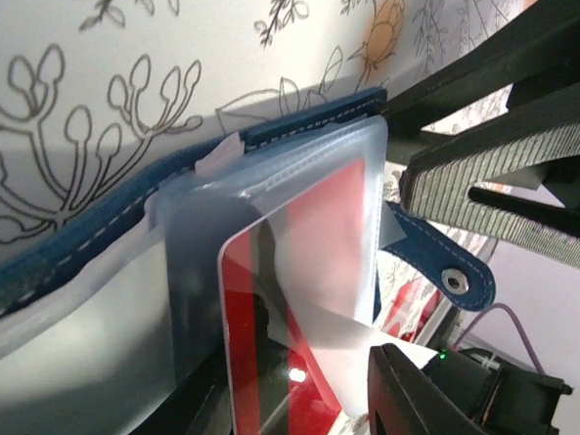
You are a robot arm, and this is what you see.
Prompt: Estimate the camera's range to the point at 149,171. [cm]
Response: Estimated at 6.4 centimetres.

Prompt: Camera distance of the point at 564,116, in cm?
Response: About 8.9 centimetres from the camera.

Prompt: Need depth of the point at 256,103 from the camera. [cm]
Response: Maybe 8.0 centimetres.

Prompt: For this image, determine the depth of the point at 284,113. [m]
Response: Looks like 0.089 metres.

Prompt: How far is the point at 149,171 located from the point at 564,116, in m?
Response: Close to 0.086 metres.

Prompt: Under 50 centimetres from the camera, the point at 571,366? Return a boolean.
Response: False

